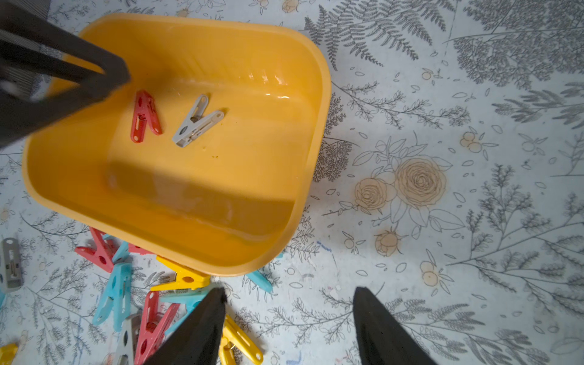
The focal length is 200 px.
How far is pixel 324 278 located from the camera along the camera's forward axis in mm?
174

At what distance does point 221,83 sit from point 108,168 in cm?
15.4

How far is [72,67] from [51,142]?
89 millimetres

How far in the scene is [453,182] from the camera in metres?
0.169

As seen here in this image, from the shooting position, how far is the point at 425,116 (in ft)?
0.598

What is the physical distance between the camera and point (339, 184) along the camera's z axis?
7.32 inches

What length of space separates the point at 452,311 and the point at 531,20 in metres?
0.243

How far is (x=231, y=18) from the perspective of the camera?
243 mm

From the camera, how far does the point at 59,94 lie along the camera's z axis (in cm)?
12.9

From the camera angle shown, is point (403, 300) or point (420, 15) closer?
point (403, 300)

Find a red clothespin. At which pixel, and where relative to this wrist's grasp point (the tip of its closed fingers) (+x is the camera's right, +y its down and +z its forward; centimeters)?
[143, 116], offset (-16.4, -12.0, 13.5)

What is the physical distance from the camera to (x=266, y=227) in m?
0.189

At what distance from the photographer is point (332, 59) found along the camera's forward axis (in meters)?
0.209

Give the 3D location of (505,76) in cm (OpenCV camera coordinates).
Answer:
(18.7, -8.5, 17.6)

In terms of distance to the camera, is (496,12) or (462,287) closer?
(462,287)

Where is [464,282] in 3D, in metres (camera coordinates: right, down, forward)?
(0.134, 0.071, 0.156)

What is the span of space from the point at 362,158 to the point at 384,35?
4.74 inches
